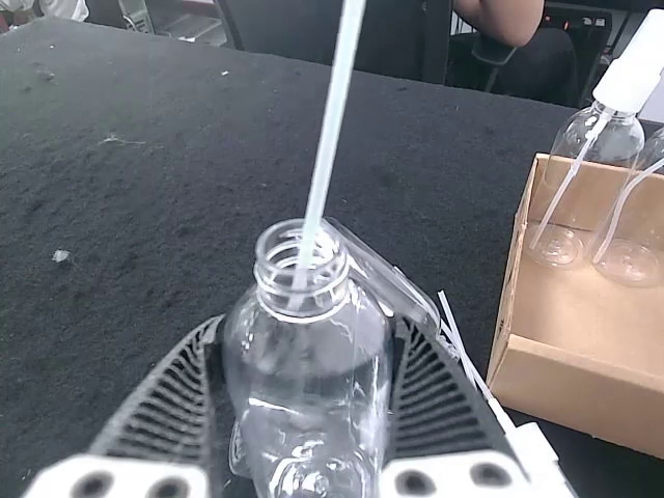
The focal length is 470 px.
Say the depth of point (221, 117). Roughly 51.8 cm from the viewpoint.
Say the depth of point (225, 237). Roughly 39.4 cm from the viewpoint.
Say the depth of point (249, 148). Roughly 47.6 cm from the viewpoint.
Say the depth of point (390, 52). Roughly 76.2 cm from the viewpoint.
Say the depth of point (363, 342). Roughly 11.2 cm from the viewpoint.
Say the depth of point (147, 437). Roughly 9.1 cm from the viewpoint.
